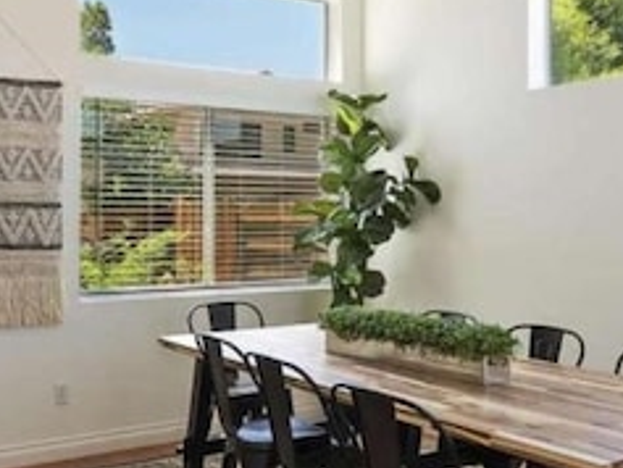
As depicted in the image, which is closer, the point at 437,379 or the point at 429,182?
the point at 437,379

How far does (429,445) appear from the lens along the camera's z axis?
404 centimetres

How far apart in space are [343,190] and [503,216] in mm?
1006

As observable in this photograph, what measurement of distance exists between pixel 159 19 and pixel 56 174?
1.21 m

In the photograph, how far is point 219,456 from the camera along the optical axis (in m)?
4.63

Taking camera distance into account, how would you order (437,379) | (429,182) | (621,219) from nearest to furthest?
(437,379) < (621,219) < (429,182)

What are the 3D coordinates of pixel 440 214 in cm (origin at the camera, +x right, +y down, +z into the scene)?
(77, -13, 530)

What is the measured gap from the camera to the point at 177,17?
528cm

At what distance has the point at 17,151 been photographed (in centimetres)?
455

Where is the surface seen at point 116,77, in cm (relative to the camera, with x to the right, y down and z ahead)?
(-114, -92, 498)

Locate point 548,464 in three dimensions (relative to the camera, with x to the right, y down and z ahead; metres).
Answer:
(0.59, 0.58, 2.23)

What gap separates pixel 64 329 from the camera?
4774 millimetres

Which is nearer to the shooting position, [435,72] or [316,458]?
[316,458]

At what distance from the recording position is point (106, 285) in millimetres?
5060

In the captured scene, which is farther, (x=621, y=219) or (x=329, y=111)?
(x=329, y=111)

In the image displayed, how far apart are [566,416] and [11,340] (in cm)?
308

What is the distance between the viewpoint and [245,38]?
5.55 meters

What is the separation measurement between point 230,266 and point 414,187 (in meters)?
1.28

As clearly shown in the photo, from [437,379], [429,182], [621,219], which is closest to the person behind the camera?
[437,379]

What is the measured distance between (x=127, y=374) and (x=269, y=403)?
7.26ft

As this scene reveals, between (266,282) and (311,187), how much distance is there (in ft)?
2.38

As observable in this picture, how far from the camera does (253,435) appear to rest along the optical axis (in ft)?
11.3

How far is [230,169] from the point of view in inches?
219
